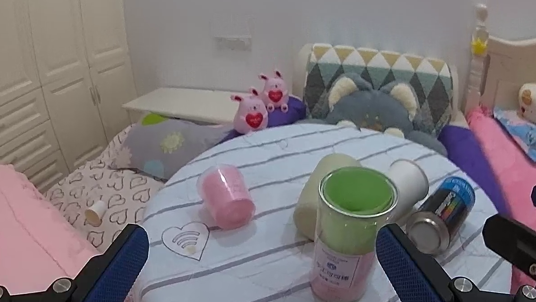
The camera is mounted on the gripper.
Which way should the camera pan to push the cushion @ [429, 74] out of the frame as quickly as possible: left or right?
Left
Drag the cushion @ [429, 74] horizontally toward the nearest side edge of the frame. Which of its sides is at the back, left or right?
Left
